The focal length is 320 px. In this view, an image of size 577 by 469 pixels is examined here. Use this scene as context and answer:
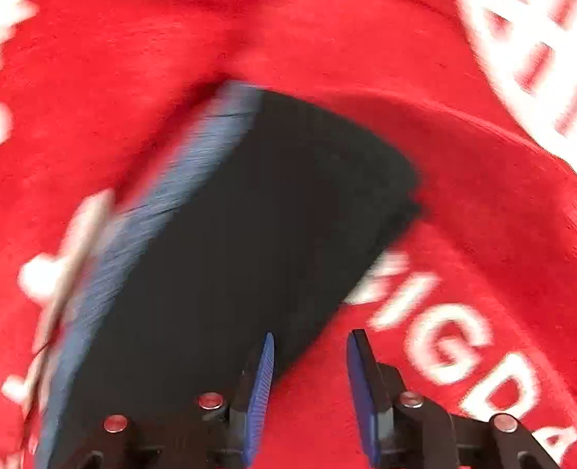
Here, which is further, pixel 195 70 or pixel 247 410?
pixel 195 70

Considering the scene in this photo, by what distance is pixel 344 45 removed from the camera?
169mm

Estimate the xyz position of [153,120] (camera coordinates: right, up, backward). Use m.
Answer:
(-0.094, 0.079, -0.198)

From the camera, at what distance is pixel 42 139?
16.9 centimetres

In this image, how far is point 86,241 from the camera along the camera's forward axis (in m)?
0.216

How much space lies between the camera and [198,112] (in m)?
0.206

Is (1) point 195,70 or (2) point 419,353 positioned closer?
(2) point 419,353

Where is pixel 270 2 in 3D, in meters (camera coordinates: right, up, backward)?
(-0.017, 0.179, -0.199)

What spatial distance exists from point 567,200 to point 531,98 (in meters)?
0.050

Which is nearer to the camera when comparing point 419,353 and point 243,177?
point 419,353

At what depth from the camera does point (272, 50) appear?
0.198 meters

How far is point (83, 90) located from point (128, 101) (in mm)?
36

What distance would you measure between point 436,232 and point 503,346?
61 mm

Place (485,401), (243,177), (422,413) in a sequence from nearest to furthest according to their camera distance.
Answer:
1. (422,413)
2. (485,401)
3. (243,177)

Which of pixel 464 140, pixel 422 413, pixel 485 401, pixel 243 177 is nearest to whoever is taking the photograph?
pixel 422 413

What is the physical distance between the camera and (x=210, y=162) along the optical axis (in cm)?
18.0

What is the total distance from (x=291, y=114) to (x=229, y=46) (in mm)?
95

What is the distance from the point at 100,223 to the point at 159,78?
117 millimetres

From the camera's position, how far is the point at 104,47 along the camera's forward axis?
16.9 cm

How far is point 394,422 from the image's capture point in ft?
0.229

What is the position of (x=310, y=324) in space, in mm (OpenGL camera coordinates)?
(9, -40, -139)

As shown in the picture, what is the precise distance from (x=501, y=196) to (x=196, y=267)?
6.08 inches

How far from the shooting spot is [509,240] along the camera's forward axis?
117 mm
